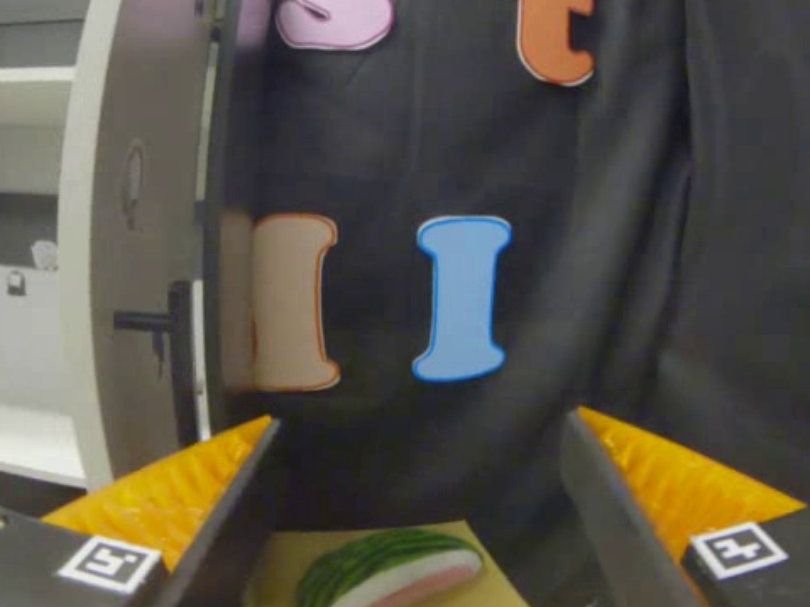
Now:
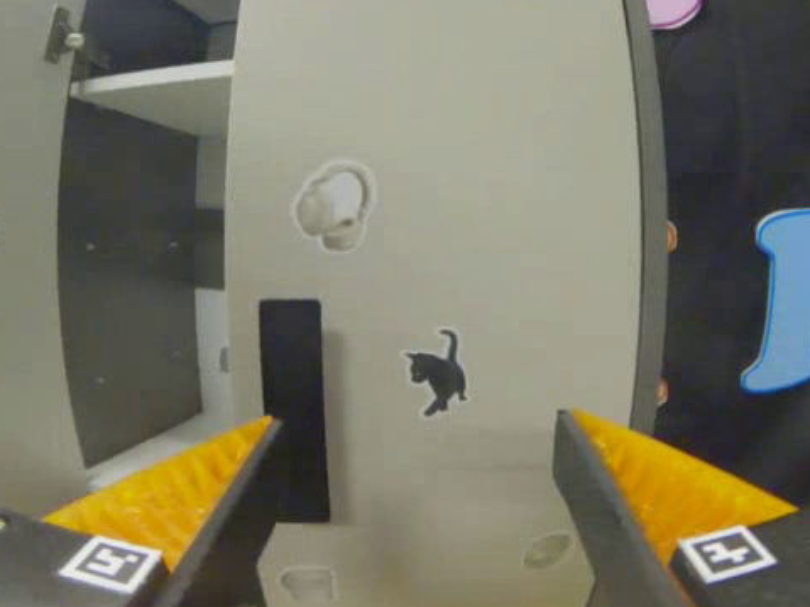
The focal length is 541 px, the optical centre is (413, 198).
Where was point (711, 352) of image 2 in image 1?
[378, 343]
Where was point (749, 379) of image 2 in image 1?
[421, 370]
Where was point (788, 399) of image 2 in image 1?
[467, 390]
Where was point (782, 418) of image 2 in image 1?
[463, 407]
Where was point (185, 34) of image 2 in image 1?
out of view
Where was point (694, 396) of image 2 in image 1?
[364, 382]
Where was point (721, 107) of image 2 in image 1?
[391, 121]
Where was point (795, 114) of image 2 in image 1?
[470, 130]
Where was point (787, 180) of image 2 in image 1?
[456, 189]
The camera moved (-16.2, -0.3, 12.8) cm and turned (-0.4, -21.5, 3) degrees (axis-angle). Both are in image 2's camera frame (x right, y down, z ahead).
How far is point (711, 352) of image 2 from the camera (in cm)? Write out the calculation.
In image 1: (378, 343)
Lens distortion: too large to triangulate
Depth by eye: about 66.5 cm
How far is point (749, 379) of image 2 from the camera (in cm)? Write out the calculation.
In image 1: (421, 370)
Lens distortion: too large to triangulate
Depth by eye: about 65.5 cm
